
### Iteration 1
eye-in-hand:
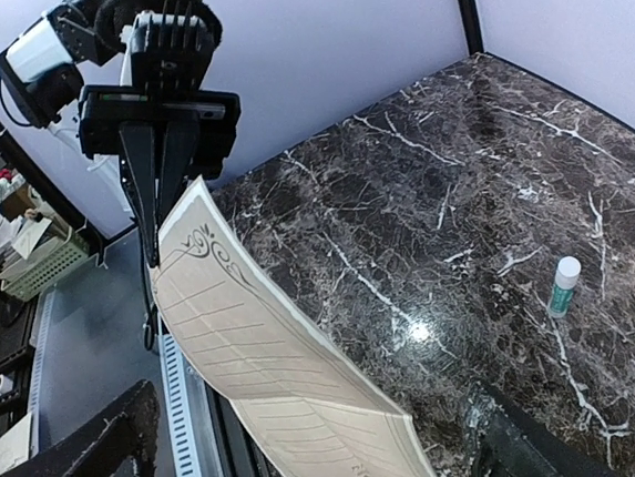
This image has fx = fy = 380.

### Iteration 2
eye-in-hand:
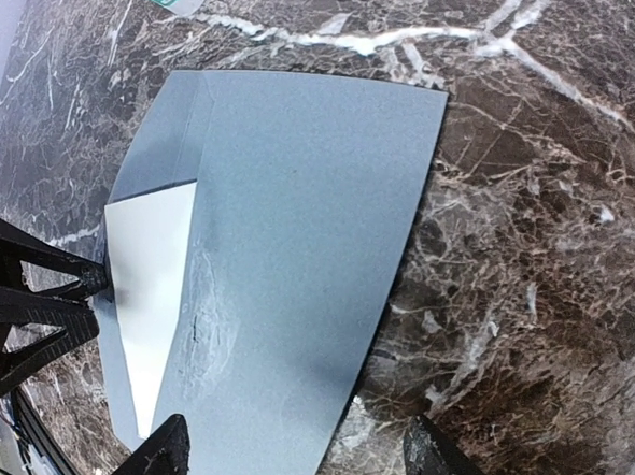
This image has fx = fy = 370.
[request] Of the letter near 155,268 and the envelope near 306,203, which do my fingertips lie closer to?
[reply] That would be the envelope.
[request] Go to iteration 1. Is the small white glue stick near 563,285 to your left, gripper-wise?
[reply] No.
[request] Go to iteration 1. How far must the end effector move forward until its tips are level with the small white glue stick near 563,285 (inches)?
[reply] The small white glue stick near 563,285: 7 inches.
